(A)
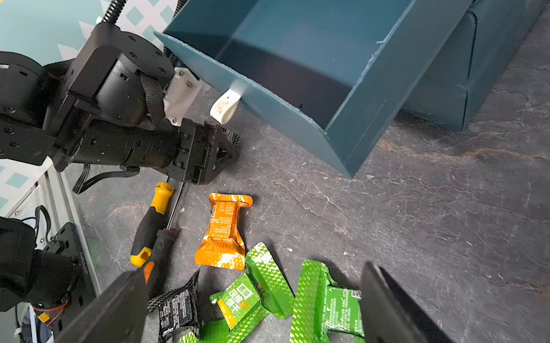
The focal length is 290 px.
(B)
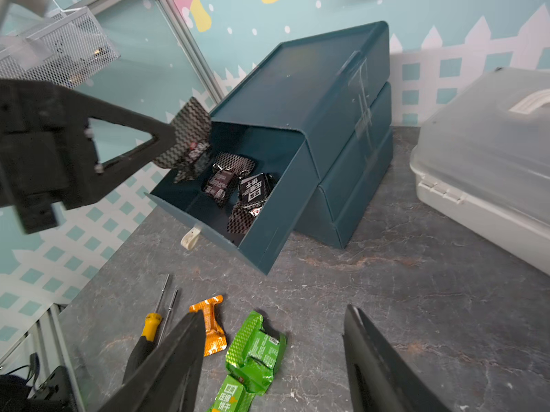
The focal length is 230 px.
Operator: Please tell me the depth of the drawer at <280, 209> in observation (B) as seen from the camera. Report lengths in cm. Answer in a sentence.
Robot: Relative to the camera, the drawer at <280, 209> in observation (B) sits at a depth of 22.1 cm.
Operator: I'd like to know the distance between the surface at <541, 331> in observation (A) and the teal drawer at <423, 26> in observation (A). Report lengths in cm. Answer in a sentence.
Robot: The actual distance between the surface at <541, 331> in observation (A) and the teal drawer at <423, 26> in observation (A) is close to 22.6 cm.
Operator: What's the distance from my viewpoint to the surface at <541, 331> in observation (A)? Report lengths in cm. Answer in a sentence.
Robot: The camera is separated from the surface at <541, 331> in observation (A) by 24.3 cm.
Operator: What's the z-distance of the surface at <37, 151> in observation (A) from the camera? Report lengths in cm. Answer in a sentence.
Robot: The surface at <37, 151> in observation (A) sits 22.7 cm from the camera.
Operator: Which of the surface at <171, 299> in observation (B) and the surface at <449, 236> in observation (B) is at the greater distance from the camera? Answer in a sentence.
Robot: Between the surface at <171, 299> in observation (B) and the surface at <449, 236> in observation (B), the more distant from the lens is the surface at <171, 299> in observation (B).
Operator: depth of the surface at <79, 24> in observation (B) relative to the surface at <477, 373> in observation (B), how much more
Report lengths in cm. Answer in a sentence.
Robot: Depth-wise, the surface at <79, 24> in observation (B) exceeds the surface at <477, 373> in observation (B) by 15.9 cm.
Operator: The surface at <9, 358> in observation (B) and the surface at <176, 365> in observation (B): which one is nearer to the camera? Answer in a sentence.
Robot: The surface at <9, 358> in observation (B) and the surface at <176, 365> in observation (B) differ in depth, and the closer of them is the surface at <176, 365> in observation (B).
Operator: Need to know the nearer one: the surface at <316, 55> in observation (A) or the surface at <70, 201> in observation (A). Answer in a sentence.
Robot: Between the surface at <316, 55> in observation (A) and the surface at <70, 201> in observation (A), the one closer to the camera is the surface at <316, 55> in observation (A).
